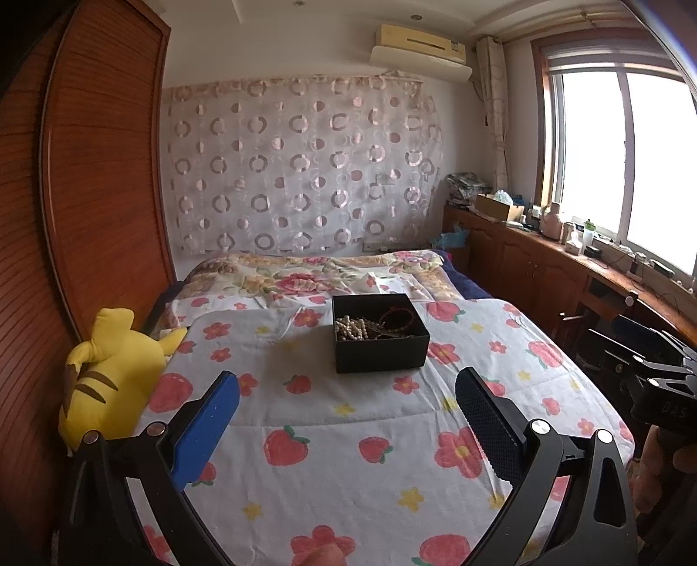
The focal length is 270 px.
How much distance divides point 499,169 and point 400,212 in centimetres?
96.9

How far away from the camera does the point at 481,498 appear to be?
187 millimetres

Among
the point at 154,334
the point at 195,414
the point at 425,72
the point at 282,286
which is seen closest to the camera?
the point at 195,414

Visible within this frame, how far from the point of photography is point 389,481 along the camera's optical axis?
0.219 meters

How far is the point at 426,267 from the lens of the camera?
139.4 cm

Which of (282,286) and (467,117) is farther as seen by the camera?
(467,117)

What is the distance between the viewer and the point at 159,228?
1018 mm

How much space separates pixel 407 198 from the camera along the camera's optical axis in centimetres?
215.5

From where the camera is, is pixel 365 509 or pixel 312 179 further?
pixel 312 179

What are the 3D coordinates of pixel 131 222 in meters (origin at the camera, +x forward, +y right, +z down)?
(0.785, -0.868, -0.297)

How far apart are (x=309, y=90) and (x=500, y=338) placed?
7.004 ft

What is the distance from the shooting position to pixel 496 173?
1.824 meters

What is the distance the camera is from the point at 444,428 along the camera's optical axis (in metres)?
0.275

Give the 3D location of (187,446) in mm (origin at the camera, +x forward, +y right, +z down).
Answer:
(61, -48, 45)

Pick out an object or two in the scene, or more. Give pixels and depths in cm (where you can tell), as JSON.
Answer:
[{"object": "wooden cabinet", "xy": [544, 265], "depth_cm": 125.2}, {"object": "folded floral quilt", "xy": [313, 274], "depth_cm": 135.5}, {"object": "black open box", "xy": [380, 348], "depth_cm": 34.6}, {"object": "wooden wardrobe", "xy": [105, 173]}, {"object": "yellow plush toy", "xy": [111, 374]}]

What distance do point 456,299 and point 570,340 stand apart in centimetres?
61.2

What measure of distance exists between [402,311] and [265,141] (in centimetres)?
193.2

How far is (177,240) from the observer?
193.3 centimetres
